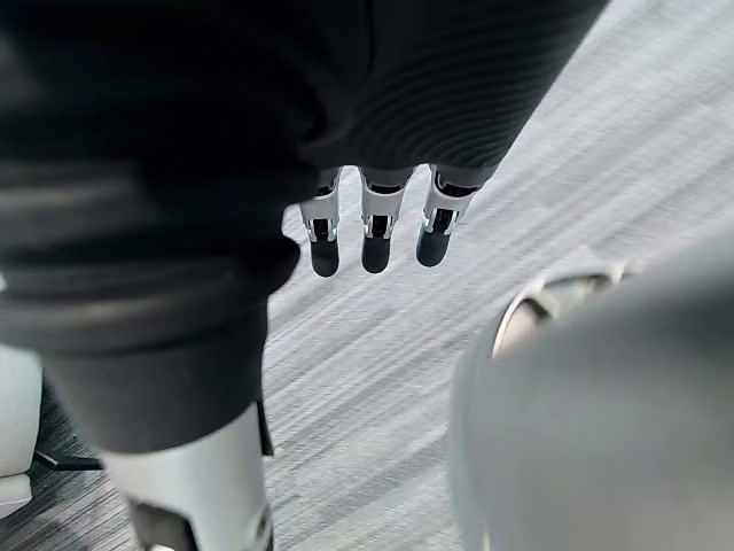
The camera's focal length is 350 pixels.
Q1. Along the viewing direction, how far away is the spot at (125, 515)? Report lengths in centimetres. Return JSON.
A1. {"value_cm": 70.9}

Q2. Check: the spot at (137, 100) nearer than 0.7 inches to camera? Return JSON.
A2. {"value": false}

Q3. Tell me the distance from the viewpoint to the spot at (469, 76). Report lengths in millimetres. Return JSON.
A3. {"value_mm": 59}

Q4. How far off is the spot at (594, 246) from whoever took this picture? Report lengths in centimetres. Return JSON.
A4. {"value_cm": 52.8}

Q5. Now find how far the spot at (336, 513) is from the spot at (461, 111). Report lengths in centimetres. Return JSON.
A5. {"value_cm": 66.0}

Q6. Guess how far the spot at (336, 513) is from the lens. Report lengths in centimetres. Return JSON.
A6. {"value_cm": 58.2}

